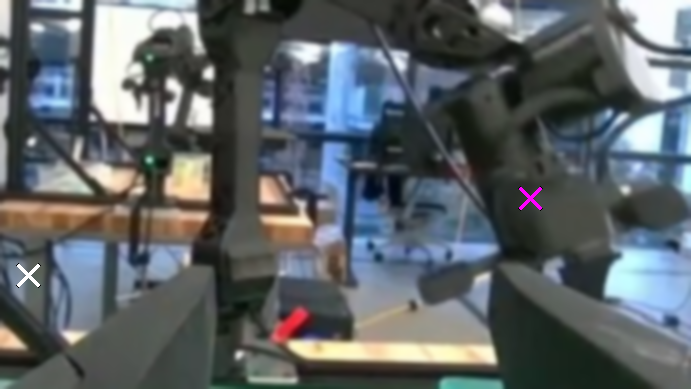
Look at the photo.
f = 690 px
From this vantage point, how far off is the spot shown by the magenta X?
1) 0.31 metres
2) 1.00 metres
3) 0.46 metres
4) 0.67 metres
3)
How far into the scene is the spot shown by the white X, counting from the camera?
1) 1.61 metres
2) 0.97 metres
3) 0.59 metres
1)
